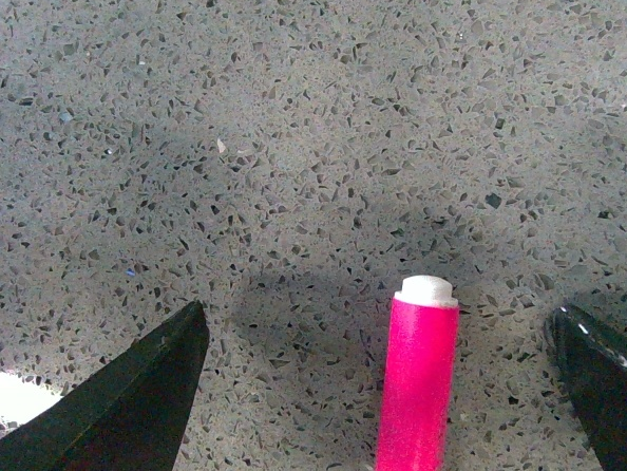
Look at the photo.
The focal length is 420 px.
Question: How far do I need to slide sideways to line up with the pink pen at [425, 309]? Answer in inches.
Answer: Right 0.5 inches

